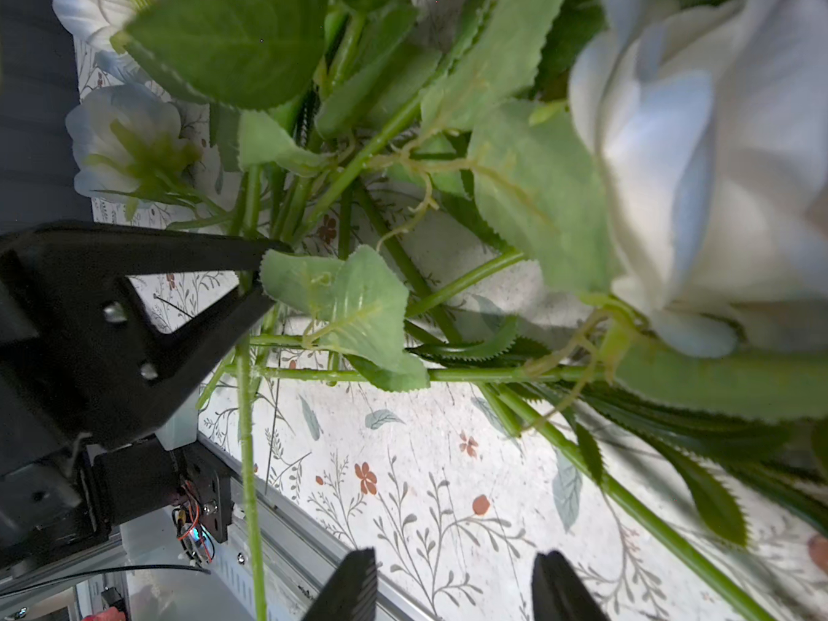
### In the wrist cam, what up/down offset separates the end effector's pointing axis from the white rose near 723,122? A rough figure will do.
0.09 meters up

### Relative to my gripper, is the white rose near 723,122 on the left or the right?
Right

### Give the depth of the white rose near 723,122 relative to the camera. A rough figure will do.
0.06 meters

